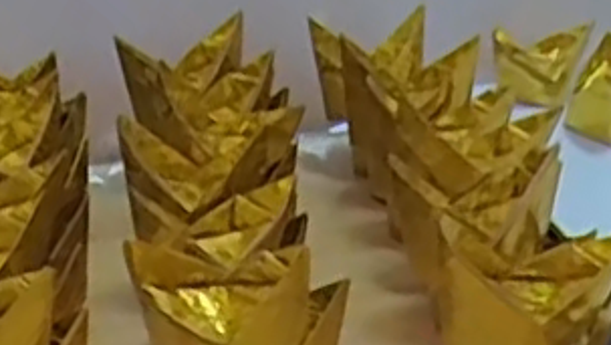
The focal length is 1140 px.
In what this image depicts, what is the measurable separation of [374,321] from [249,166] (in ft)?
0.25

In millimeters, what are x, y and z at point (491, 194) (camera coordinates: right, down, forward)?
(66, 8, 415)

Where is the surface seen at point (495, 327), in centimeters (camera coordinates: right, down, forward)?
(5.7, 4.7, 34.9)

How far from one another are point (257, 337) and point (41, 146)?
13.5 cm

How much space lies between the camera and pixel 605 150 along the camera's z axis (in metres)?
0.52

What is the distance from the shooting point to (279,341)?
13.70 inches

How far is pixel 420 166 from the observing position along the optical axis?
0.42 metres

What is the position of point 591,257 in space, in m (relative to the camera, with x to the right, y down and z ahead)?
(0.089, 0.027, 0.364)

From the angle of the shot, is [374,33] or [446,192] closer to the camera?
[446,192]

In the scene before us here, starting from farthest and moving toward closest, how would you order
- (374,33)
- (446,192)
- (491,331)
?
(374,33), (446,192), (491,331)

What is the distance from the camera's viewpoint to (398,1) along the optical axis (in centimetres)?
64.0

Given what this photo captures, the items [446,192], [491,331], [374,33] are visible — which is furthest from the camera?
[374,33]

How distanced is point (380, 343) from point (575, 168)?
0.14m

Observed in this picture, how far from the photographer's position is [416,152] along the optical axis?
1.365 ft

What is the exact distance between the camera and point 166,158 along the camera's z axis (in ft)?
1.40

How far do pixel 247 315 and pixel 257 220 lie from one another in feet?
0.19

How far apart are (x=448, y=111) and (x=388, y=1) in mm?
186

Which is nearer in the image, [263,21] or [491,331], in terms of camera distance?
[491,331]

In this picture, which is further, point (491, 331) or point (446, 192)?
point (446, 192)

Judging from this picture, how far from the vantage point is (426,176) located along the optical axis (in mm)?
417

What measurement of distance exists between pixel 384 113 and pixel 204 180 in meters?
0.07

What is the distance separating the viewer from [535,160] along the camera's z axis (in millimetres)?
409

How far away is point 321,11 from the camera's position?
27.10 inches
